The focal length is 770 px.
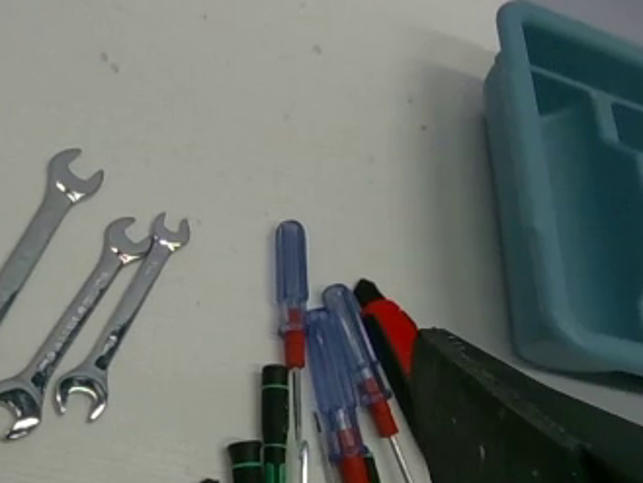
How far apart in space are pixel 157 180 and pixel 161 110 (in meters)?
0.058

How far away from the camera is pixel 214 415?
17.32 inches

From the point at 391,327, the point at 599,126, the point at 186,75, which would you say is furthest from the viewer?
the point at 599,126

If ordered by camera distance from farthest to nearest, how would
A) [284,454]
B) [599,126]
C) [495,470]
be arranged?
[599,126] → [284,454] → [495,470]

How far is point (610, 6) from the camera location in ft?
2.712

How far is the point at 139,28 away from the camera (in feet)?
1.791

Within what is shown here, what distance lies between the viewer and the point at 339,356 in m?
0.484

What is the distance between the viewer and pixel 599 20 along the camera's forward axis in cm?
84.1

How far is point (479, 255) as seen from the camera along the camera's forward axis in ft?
1.974

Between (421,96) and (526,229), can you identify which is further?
(421,96)

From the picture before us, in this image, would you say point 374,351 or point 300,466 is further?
point 374,351

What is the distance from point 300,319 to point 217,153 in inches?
5.21

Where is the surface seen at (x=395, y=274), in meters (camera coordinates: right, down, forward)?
(0.051, 0.024, 0.554)

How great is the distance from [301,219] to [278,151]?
0.056 metres

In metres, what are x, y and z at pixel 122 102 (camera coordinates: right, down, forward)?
(-0.136, -0.095, 0.509)

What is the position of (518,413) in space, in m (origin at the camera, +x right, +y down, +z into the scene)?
(0.025, 0.022, 0.102)

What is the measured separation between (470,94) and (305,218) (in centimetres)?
23.2

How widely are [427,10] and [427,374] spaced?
0.626 m

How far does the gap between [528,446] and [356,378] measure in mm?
393

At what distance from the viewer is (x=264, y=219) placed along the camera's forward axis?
1.709ft

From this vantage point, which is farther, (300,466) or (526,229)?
(526,229)

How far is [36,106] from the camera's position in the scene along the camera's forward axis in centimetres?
47.5

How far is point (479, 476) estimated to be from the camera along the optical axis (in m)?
0.116
